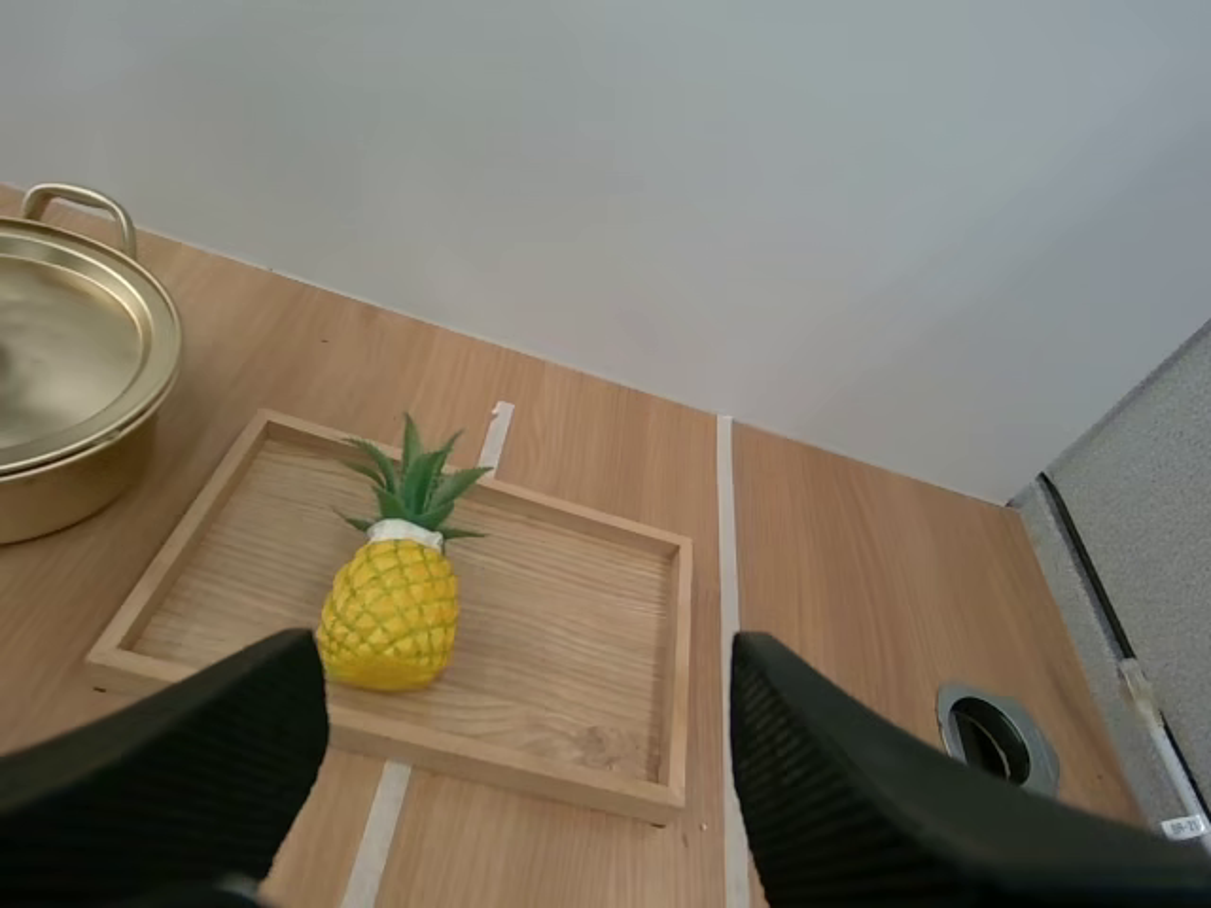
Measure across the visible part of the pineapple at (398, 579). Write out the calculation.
Real size ≈ 11.5 cm
Endpoints: (381, 688), (420, 442)
Size in pixels = √((420 - 381)² + (688 - 442)²) = 249 px
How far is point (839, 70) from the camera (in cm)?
40.0
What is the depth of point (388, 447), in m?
0.416
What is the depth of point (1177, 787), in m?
0.429
